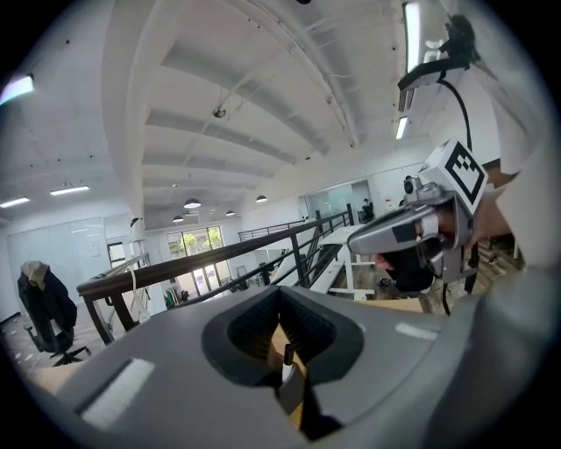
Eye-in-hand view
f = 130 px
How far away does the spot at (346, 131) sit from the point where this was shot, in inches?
Close to 112.0 inches.
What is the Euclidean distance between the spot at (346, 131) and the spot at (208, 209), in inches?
Estimated: 233.5 inches.
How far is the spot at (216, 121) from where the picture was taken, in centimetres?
Close to 221.0 centimetres.
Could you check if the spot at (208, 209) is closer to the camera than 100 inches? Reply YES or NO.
NO
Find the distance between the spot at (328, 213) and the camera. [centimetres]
Maybe 547.0 centimetres.
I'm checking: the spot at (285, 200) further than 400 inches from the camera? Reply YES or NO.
NO
